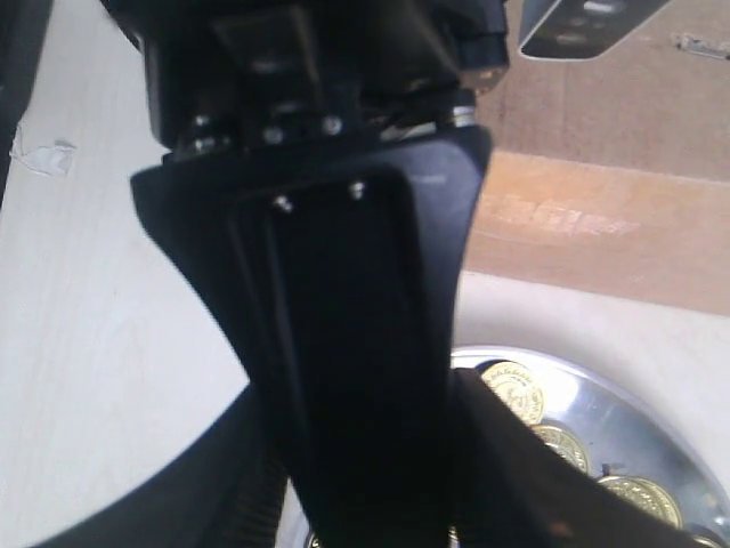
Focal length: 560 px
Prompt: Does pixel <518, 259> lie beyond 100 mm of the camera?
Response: yes

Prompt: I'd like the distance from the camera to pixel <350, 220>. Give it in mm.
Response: Close to 73 mm.

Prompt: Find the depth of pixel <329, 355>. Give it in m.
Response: 0.080 m from the camera.

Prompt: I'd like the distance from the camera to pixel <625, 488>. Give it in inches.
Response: Around 9.7 in.

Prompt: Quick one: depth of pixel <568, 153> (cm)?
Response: Close to 20.4 cm.

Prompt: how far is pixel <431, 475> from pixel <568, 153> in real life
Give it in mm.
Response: It comes to 146 mm.

